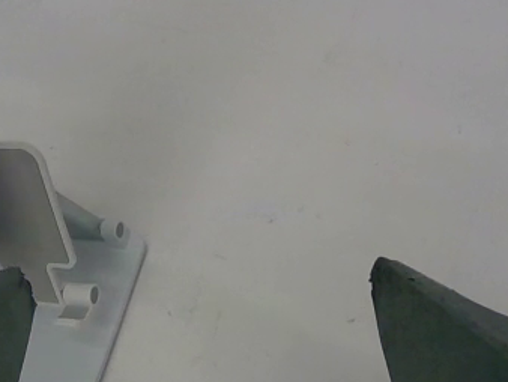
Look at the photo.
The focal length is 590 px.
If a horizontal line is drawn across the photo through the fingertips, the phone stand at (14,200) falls above it.
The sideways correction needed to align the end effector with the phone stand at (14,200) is 8.8 cm left.
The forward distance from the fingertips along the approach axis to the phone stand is 9.3 cm.
